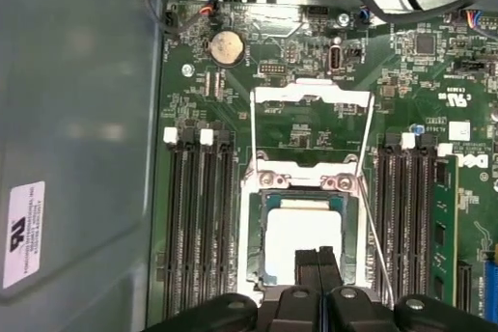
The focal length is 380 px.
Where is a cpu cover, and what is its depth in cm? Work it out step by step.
Position in the image: (312, 88)
Edges: (256, 90), (369, 95)
Size in the image = √((369 - 256)² + (95 - 90)²) = 113 px
Real size ≈ 6.8 cm
Depth = focal length × real size / size in the image = 380 × 6.8 / 113 = 22.9 cm
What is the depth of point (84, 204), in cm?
15.5
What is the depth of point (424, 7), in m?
0.254
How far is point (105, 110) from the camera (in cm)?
17.0
